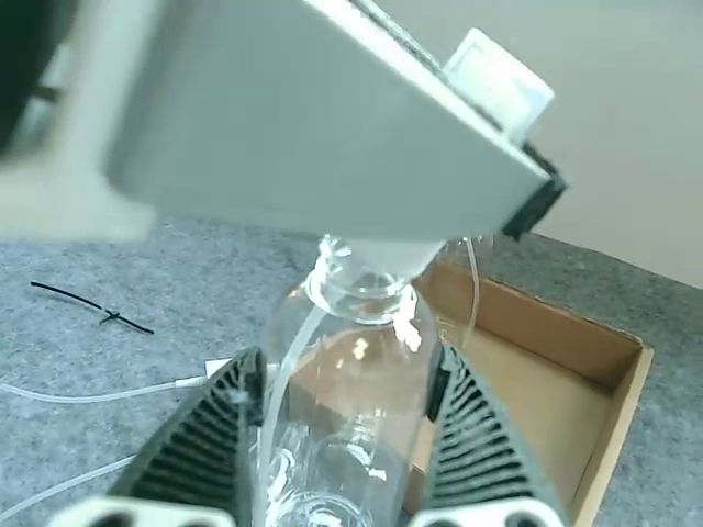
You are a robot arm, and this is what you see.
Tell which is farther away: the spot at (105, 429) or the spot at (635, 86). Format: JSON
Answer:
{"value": "spot at (635, 86)"}
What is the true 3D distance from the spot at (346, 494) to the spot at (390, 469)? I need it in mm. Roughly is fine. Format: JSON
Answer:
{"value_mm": 13}
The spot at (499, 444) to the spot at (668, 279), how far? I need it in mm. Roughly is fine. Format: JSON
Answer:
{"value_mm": 414}
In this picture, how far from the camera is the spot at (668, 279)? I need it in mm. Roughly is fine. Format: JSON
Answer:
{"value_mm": 428}
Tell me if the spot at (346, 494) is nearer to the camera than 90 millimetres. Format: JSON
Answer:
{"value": false}
